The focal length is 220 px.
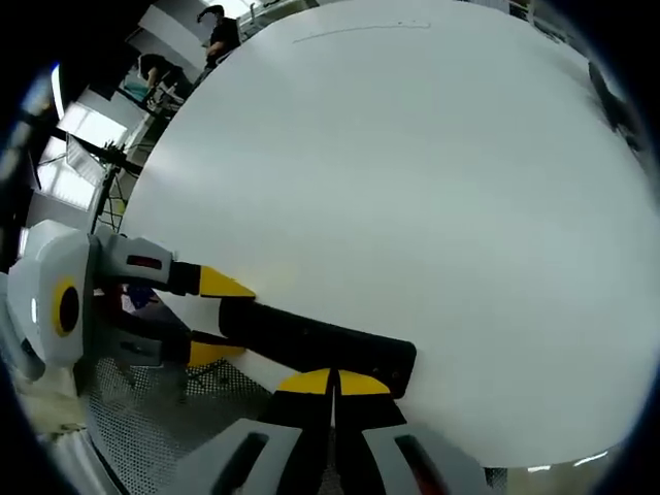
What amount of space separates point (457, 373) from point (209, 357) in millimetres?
180

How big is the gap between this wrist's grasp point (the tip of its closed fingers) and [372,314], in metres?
0.029

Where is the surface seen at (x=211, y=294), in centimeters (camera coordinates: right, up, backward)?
(-8.7, -2.1, -14.0)

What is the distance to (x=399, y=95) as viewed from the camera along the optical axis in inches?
6.26

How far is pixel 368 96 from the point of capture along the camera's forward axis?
0.562 feet

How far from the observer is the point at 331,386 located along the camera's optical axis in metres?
0.086

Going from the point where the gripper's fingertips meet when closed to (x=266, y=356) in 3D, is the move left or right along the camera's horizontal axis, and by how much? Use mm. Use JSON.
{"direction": "left", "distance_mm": 59}

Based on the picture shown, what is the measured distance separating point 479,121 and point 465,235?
4.57 inches

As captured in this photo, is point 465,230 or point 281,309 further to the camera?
point 281,309

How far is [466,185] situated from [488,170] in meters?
0.026

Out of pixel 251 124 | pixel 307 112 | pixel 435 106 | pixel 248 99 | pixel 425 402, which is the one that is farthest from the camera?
pixel 248 99

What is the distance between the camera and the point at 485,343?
105mm

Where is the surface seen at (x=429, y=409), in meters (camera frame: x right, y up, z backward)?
(0.063, -0.094, -0.108)

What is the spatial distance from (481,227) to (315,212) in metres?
0.122

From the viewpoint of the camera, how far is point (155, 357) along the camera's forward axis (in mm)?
113

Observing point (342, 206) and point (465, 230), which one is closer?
point (465, 230)

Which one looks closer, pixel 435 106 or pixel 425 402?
pixel 425 402

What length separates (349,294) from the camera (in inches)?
5.62

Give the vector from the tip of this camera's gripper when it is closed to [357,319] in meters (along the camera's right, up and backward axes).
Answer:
(0.005, 0.020, -0.010)

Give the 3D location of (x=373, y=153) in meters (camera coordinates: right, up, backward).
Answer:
(0.034, 0.090, -0.156)

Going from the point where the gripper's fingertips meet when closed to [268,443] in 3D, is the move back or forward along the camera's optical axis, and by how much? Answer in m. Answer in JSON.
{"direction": "back", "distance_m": 0.083}

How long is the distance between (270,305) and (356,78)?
26.2 centimetres

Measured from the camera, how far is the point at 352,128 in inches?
6.65

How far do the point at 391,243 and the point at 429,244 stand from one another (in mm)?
25

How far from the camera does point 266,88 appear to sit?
247mm

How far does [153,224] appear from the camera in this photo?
0.288m

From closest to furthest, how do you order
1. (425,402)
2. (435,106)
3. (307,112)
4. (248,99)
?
(425,402) < (435,106) < (307,112) < (248,99)
